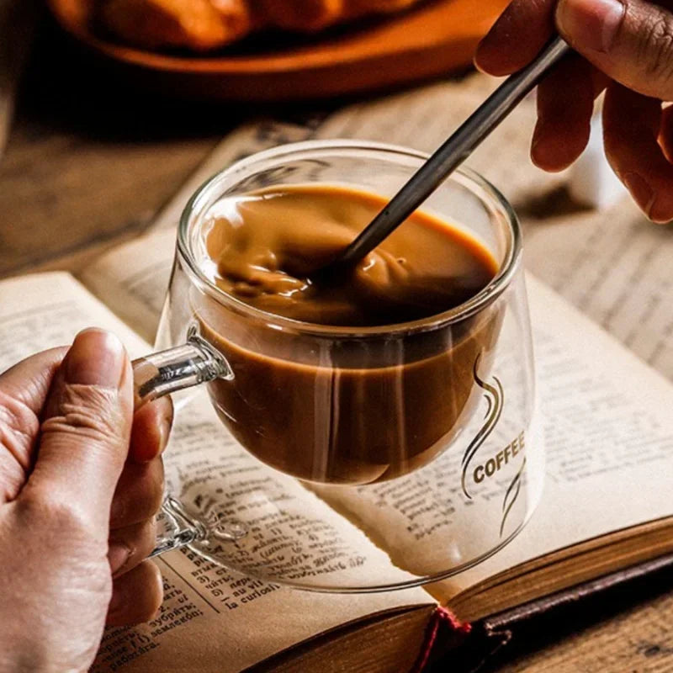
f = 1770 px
is the camera less than 20cm away from the spoon in coffee at column 447, row 157
=> no
Depth reading at the point at column 336, row 316?
=> approx. 40.1cm
Quick one: depth of the glass coffee mug at column 352, row 403?
=> approx. 39.9cm
how much behind the point at column 385, row 258 is the point at column 569, row 195
=> approx. 17.0cm
Is the camera closer to the point at column 207, row 33 than to the cup rim at column 353, row 331?
=> no
